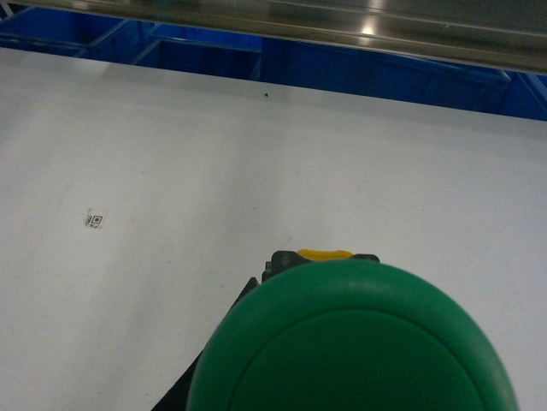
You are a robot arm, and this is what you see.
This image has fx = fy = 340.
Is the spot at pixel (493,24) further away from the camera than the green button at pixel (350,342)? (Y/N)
Y.
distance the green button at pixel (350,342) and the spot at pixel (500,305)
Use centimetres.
Around 28.0 cm.
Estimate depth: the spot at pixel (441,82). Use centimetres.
Around 64.6 cm.
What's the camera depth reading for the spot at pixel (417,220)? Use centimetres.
Around 32.3 cm.
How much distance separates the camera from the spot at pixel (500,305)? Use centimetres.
Around 27.9 cm.
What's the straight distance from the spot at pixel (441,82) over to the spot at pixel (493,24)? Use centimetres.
Around 35.4 cm.
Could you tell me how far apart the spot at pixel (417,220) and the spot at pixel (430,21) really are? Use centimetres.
Around 18.4 cm.
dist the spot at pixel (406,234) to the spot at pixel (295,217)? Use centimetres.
Around 10.3 cm.
